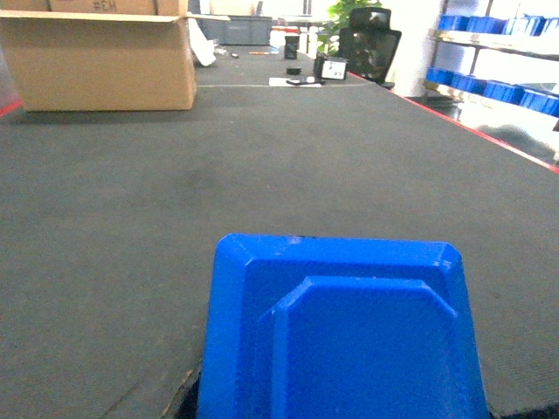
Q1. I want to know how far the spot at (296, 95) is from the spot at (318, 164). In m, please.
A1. approximately 0.645 metres

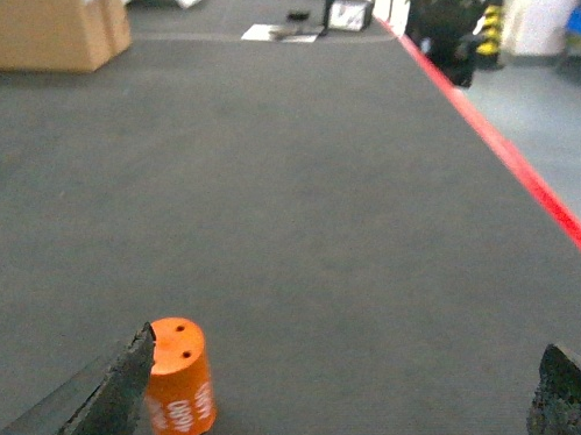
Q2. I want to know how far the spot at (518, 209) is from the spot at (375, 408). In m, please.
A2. approximately 0.381 metres

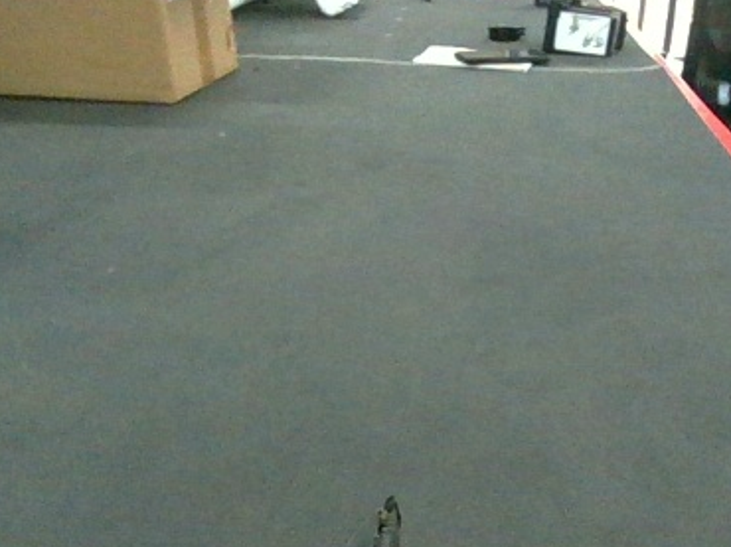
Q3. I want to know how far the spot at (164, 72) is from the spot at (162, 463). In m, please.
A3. approximately 0.855 metres

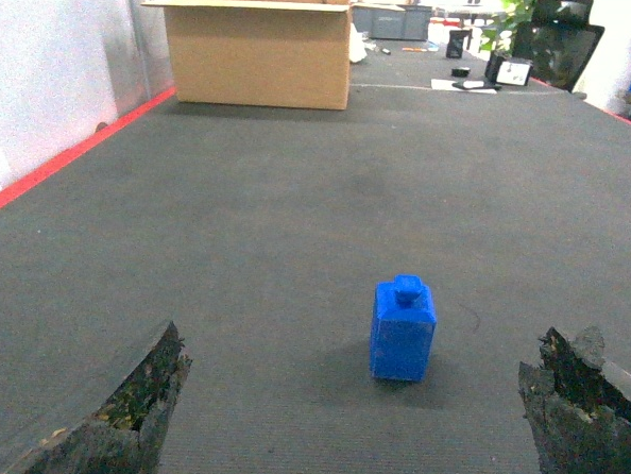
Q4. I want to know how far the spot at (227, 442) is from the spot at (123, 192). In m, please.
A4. approximately 0.496 metres

